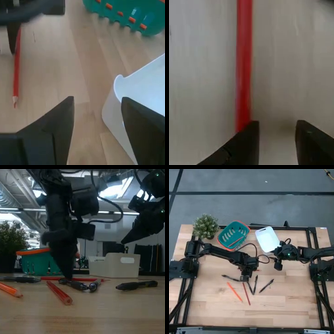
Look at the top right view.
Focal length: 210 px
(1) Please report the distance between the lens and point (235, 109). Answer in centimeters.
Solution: 11.1 centimetres
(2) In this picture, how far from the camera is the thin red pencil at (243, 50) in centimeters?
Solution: 10.7 centimetres
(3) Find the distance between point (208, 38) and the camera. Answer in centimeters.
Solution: 10.9 centimetres
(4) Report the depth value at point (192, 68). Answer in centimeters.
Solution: 11.1 centimetres
